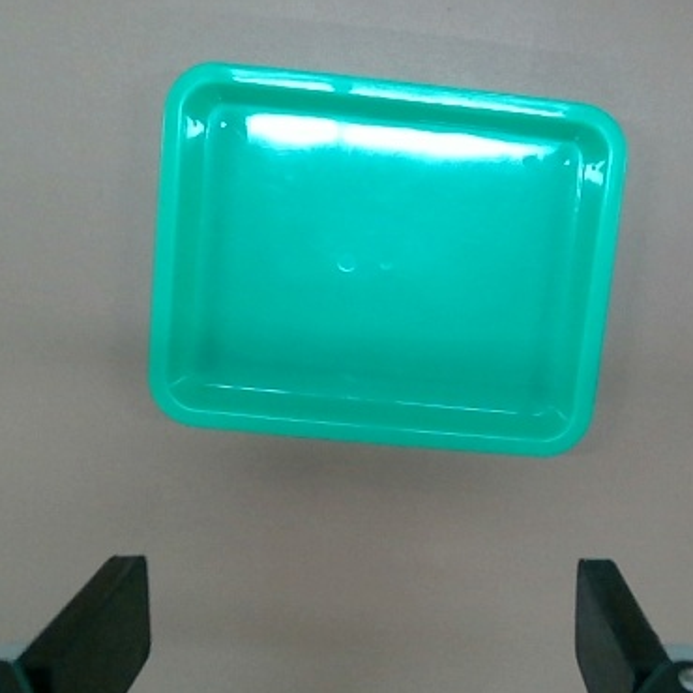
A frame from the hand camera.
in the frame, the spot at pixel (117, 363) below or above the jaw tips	above
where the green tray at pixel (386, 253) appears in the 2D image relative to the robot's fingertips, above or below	above
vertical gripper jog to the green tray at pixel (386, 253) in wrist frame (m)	up by 0.063
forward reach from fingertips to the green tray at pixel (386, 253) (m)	0.398
